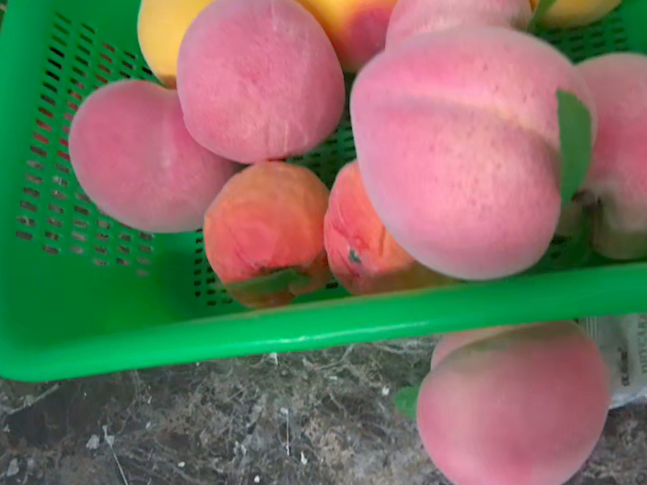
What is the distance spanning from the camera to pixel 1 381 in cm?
40.4

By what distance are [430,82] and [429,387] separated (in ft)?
0.33

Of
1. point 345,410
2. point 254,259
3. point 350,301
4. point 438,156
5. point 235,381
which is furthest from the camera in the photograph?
point 235,381

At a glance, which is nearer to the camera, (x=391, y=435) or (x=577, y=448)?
(x=577, y=448)

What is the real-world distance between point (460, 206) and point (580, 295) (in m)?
0.05

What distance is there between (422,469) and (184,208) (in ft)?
0.59

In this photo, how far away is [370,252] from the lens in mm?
206

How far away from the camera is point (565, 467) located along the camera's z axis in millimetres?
163

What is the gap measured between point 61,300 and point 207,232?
3.50 inches

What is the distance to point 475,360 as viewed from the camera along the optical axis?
0.555ft

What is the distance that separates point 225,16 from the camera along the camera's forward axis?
0.25 meters

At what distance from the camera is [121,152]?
279mm

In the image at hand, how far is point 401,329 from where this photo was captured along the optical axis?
0.16 meters

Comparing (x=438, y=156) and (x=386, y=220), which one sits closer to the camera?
(x=438, y=156)

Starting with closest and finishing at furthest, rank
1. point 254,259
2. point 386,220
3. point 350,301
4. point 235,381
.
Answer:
1. point 386,220
2. point 350,301
3. point 254,259
4. point 235,381

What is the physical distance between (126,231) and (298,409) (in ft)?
0.48

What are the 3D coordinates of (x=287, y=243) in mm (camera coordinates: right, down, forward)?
(-14, 1, 243)

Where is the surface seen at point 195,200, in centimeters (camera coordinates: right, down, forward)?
(-6.3, -2.0, 29.0)

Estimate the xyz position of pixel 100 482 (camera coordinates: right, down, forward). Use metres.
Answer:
(-0.128, 0.137, 0.337)

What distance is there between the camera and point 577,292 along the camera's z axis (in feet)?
0.45

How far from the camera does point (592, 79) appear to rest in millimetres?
174

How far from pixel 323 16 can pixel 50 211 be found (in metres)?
0.17

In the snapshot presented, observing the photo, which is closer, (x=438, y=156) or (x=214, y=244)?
(x=438, y=156)
